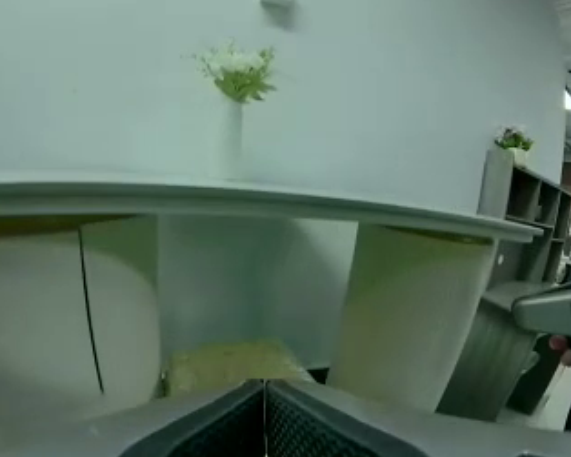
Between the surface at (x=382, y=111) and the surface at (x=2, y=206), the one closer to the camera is the surface at (x=2, y=206).
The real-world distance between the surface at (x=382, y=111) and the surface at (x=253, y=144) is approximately 17.3 inches.
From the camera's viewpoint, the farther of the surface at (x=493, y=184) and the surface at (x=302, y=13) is the surface at (x=493, y=184).
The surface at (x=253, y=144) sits 29.4 inches from the camera.
